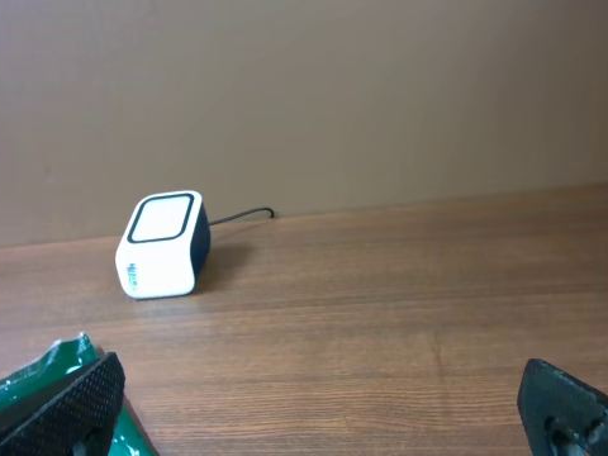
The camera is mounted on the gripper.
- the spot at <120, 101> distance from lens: 581 mm
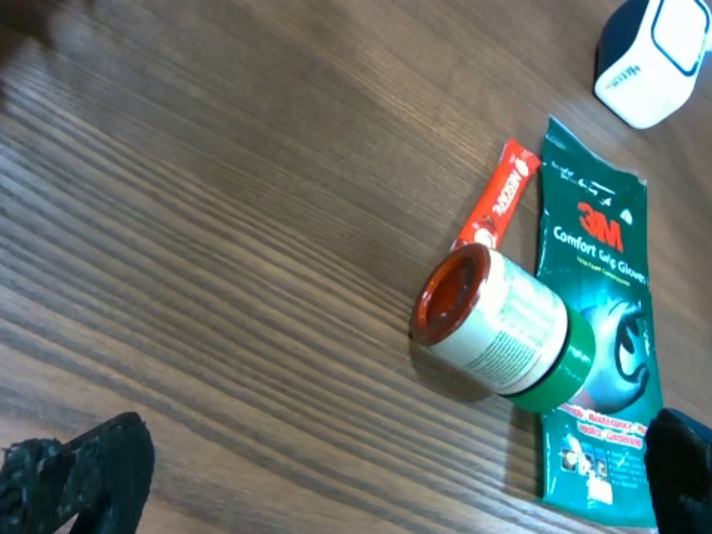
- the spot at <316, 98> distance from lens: 299 mm
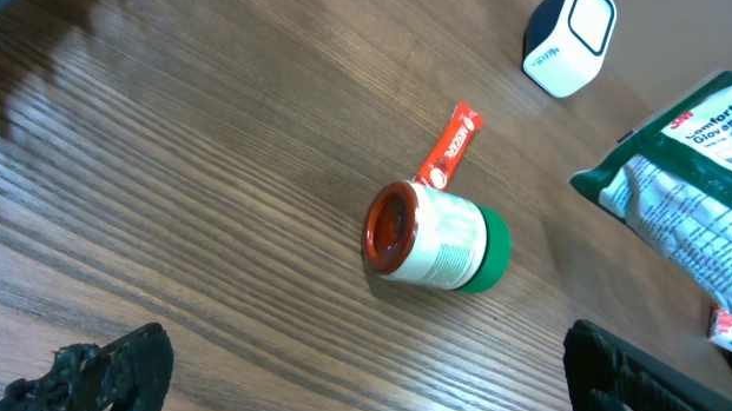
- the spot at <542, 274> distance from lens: 378 mm
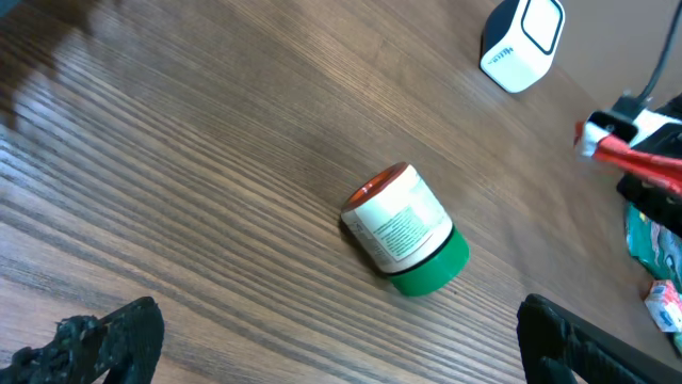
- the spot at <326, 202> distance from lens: 280 mm
